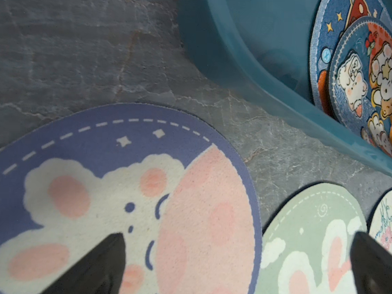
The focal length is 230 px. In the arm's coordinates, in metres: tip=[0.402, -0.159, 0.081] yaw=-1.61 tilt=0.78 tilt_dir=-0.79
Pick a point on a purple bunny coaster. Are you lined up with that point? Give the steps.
Purple bunny coaster: pixel (99, 212)
Spot straight below the gripper: (178, 208)
Offset right in the image ≈ -0.043 m
Offset up in the image ≈ 0.004 m
Image right, in the arm's axes = (cos(yaw), sin(yaw)) = (cos(-1.61), sin(-1.61)) = (-0.039, -0.999)
Image up, in the arm's axes = (-sin(yaw), cos(yaw)) = (0.999, -0.039)
Move = offset right × image right + offset up × image up = -0.043 × (-0.039, -0.999) + 0.004 × (0.999, -0.039) = (0.006, 0.043) m
Goal = tip + move = (0.402, -0.159) + (0.006, 0.043) = (0.408, -0.116) m
Length of the move = √(0.006² + 0.043²) = 0.043 m
Lined up (within 0.02 m)? 0.043 ≥ 0.02, so no
